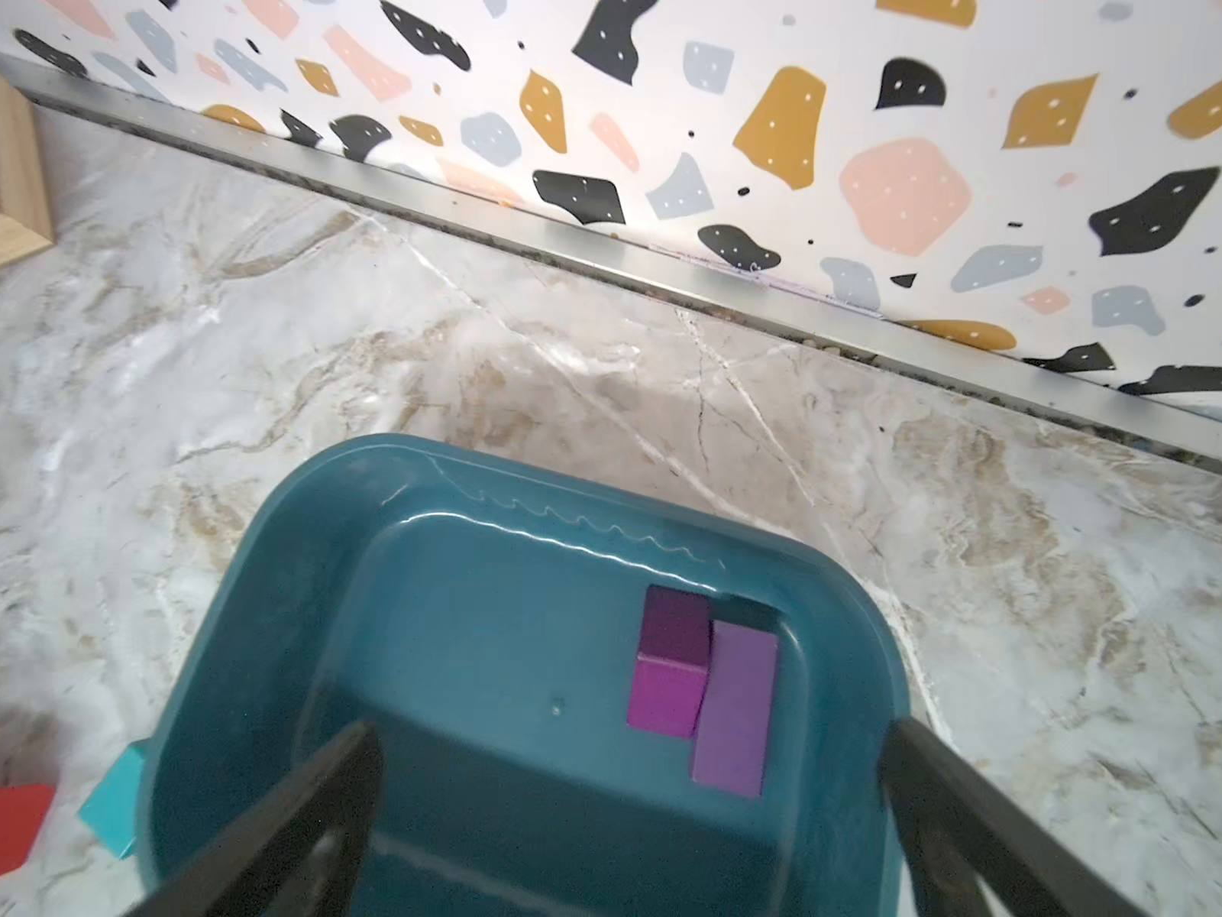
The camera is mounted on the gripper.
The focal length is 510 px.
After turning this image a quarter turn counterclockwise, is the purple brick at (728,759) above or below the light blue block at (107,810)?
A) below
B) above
B)
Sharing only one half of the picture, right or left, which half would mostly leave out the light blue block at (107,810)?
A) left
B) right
B)
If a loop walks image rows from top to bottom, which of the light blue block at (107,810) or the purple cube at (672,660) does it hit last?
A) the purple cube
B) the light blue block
B)
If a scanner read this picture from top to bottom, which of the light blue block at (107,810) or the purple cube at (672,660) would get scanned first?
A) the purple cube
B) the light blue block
A)
